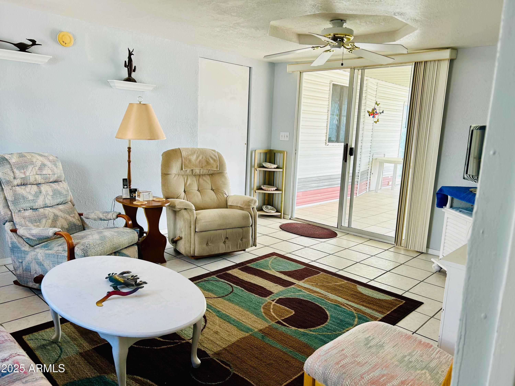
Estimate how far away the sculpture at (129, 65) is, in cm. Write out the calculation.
Endpoints: (130, 49), (127, 81)
Physical span ≈ 31.5 cm
Span in pixels = √((130 − 127)² + (81 − 49)²) = 32 px
Focal length ≈ 390 px
Distance from the camera = focal length × physical span ÷ span in pixels = 390 × 31.5 ÷ 32 = 383.9 cm
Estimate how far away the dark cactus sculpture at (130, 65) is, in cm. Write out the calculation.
Endpoints: (130, 49), (127, 81)
Physical span ≈ 31.6 cm
Span in pixels = √((130 − 127)² + (81 − 49)²) = 32 px
Distance from the camera = focal length × physical span ÷ span in pixels = 390 × 31.6 ÷ 32 = 385.1 cm
